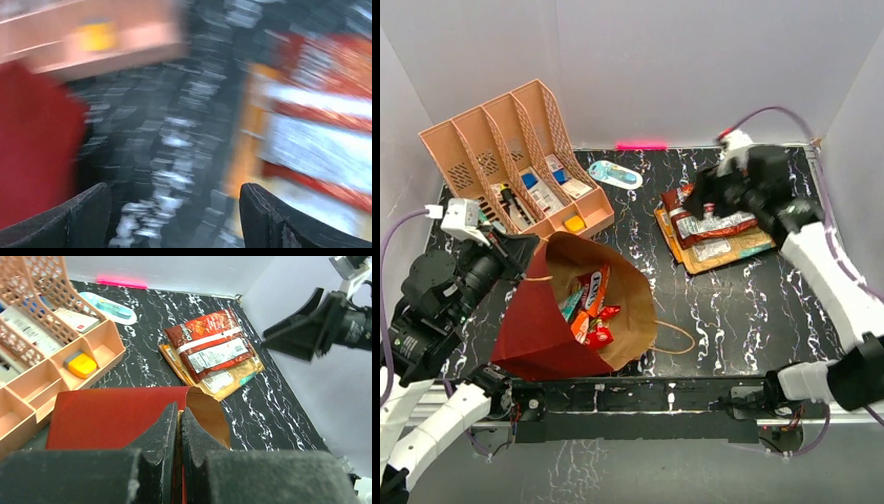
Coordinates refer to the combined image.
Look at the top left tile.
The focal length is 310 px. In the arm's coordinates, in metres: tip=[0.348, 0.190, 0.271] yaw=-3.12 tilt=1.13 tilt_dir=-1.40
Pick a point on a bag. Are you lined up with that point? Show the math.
Bag: pixel (4, 143)
Spot straight below the gripper: (241, 211)
Offset right in the picture ≈ -0.206 m
Offset up in the picture ≈ 0.060 m
Picture right, in the arm's axes = (cos(yaw), sin(yaw)) = (cos(-3.12), sin(-3.12)) = (-1.000, -0.022)
Picture up, in the arm's axes = (-sin(yaw), cos(yaw)) = (0.022, -1.000)
Move = offset right · picture right + offset up · picture up = -0.206 · (-1.000, -0.022) + 0.060 · (0.022, -1.000) = (0.207, -0.055) m
New position = tip + move = (0.348, 0.190) + (0.207, -0.055) = (0.555, 0.135) m
Length of the move = √(0.207² + (-0.055)²) = 0.214 m
Lined up (within 0.02 m)? 0.214 ≥ 0.02, so no
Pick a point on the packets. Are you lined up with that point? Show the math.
Packets: pixel (356, 135)
Spot straight below the gripper: (241, 211)
Offset right in the picture ≈ 0.128 m
Offset up in the picture ≈ 0.070 m
Picture right, in the arm's axes = (cos(yaw), sin(yaw)) = (cos(-3.12), sin(-3.12)) = (-1.000, -0.022)
Picture up, in the arm's axes = (-sin(yaw), cos(yaw)) = (0.022, -1.000)
Move = offset right · picture right + offset up · picture up = 0.128 · (-1.000, -0.022) + 0.070 · (0.022, -1.000) = (-0.126, -0.073) m
New position = tip + move = (0.348, 0.190) + (-0.126, -0.073) = (0.222, 0.117) m
Length of the move = √((-0.126)² + (-0.073)²) = 0.146 m
Lined up (within 0.02 m)? 0.146 ≥ 0.02, so no
